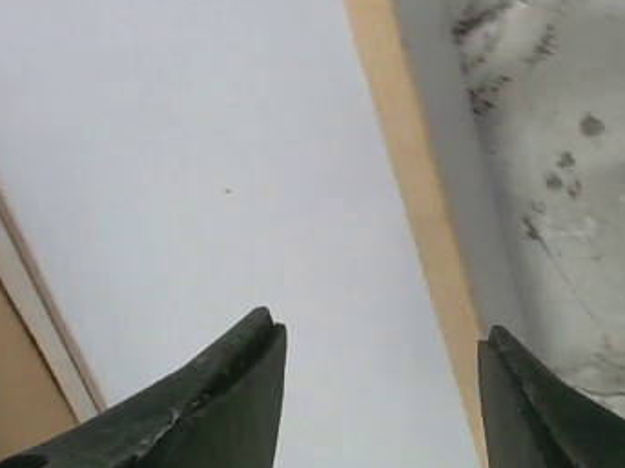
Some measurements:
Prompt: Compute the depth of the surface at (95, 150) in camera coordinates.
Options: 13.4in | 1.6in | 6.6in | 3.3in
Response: 13.4in

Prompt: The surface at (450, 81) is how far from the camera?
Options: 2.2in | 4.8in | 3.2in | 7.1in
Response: 7.1in

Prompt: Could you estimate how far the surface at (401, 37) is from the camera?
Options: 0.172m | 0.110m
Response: 0.172m

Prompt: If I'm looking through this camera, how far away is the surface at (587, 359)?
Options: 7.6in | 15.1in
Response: 7.6in

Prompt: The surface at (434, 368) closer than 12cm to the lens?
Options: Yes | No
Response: No

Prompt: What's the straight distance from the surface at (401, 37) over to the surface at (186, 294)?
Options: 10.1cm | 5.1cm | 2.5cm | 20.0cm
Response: 20.0cm

